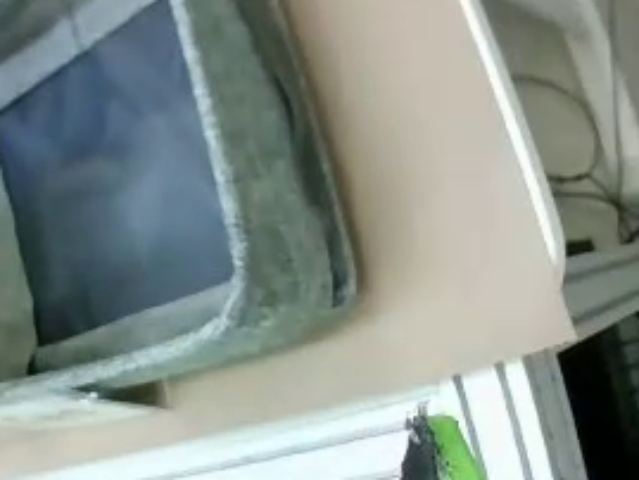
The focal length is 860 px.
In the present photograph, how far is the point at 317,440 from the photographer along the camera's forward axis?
0.593m

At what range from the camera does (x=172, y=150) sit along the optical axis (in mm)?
457

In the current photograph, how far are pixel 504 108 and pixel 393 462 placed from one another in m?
0.285

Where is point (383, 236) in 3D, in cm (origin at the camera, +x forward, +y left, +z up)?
(39.6, -3.0, 0.2)

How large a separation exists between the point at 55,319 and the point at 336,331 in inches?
7.88

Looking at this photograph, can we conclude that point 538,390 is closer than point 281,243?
No

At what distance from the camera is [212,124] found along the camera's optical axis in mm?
340

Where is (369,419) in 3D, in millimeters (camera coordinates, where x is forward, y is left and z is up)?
(567, -35, -118)

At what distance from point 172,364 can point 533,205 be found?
17.3 centimetres

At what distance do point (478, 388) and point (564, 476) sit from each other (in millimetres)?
79

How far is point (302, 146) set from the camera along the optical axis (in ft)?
1.285

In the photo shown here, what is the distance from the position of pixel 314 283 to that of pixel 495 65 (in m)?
0.122

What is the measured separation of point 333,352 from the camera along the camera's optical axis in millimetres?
416

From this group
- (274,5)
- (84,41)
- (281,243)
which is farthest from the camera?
(84,41)

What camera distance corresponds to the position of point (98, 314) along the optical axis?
19.60 inches

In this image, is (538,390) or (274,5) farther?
(538,390)

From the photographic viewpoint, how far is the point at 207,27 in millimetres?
358

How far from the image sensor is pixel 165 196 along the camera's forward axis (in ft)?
1.516

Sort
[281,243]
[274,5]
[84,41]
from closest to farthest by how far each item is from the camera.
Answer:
[281,243] → [274,5] → [84,41]

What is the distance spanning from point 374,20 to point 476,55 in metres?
0.054

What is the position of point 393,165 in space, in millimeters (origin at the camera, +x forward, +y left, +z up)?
(391, -34, 34)

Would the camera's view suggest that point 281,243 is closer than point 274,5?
Yes

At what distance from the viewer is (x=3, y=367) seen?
53.2 cm
